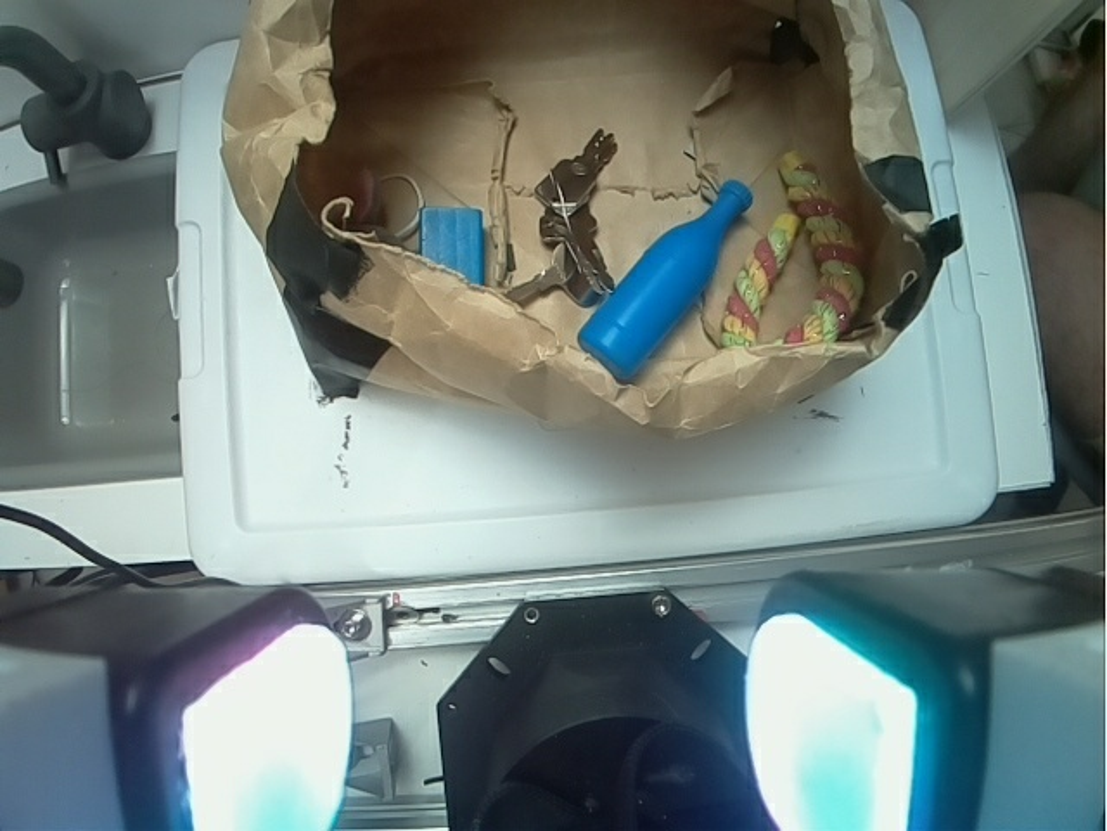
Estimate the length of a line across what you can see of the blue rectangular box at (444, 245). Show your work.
True span ≈ 2.9 cm
Opposite edges: (421, 245), (483, 245)
Span in the image = 483 − 421 = 62 px
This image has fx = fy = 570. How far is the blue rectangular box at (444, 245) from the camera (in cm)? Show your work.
Distance = focal length × true span / span in the image = 570 × 2.9 / 62 = 26.7 cm
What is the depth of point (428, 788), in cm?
27.5
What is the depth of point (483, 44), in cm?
28.6
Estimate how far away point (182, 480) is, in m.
0.298
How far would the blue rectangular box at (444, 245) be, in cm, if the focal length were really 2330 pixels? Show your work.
Distance = focal length × true span / span in the image = 2330 × 2.9 / 62 = 109.0 cm
